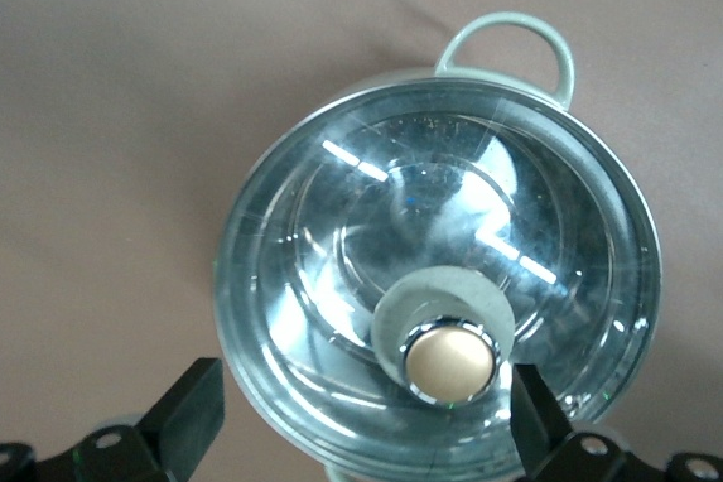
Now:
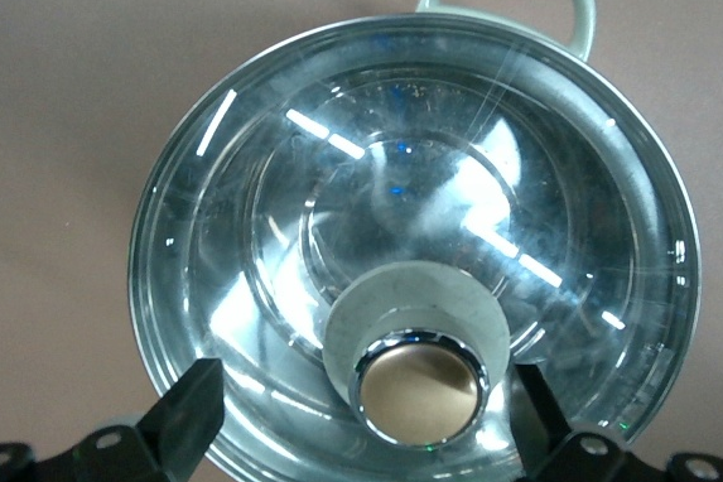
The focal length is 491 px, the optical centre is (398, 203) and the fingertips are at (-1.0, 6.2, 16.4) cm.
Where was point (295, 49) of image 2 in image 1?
[342, 106]
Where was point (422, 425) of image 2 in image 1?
[452, 387]
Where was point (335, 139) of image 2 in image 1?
[363, 166]
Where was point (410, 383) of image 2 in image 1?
[442, 356]
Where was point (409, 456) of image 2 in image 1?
[430, 425]
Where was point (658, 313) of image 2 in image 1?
[631, 301]
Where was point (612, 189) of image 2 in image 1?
[592, 205]
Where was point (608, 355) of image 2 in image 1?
[594, 336]
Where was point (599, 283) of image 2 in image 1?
[586, 279]
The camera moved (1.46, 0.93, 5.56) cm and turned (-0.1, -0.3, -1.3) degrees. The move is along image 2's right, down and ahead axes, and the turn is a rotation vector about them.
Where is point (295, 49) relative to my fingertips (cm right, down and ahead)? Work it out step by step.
Same point in image 1: (342, 106)
Lens distortion: small
With the camera's turn undone = (342, 106) rotated by (0.1, 0.3, 1.3) degrees = (347, 104)
Shift in y = 104 − 49 = 55 px
Pixels from centre = 104 − 203 = -99 px
Depth = (focal length × move down − pixels from centre × move ahead) / shift = (491 × 0.93 − (-99) × 5.56) / 55 = (456.63 − (-550.44)) / 55 = 1007.07 / 55 = 18.3 cm
Right of the camera = (x − centre x) × depth / focal length = (295 − 398) × 18.3 / 491 = -3.8 cm
Down from the camera = (y − centre y) × depth / focal length = (49 − 203) × 18.3 / 491 = -5.7 cm
Offset = (right, down, depth) − fingertips = (-3.8, -5.7, 18.3) − (-1.0, 6.2, 16.4) = (-2.8, -11.9, 1.9) cm
If I closed now, would that point be between the fingertips? no
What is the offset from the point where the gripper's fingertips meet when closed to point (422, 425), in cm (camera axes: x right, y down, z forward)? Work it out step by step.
Same point in image 1: (452, 387)
Lens distortion: small
With the camera's turn undone = (452, 387) rotated by (0.1, 0.3, 1.3) degrees = (450, 387)
Shift in y = 387 − 425 = -38 px
Pixels from centre = 387 − 203 = 184 px
Depth = (focal length × move down − pixels from centre × move ahead) / shift = (491 × 0.93 − 184 × 5.56) / (-38) = (456.63 − 1023.04) / (-38) = -566.41 / (-38) = 14.9 cm
Right of the camera = (x − centre x) × depth / focal length = (422 − 398) × 14.9 / 491 = 0.7 cm
Down from the camera = (y − centre y) × depth / focal length = (425 − 203) × 14.9 / 491 = 6.7 cm
Offset = (right, down, depth) − fingertips = (0.7, 6.7, 14.9) − (-1.0, 6.2, 16.4) = (1.7, 0.5, -1.5) cm
If I closed now, would that point be between the fingertips? yes
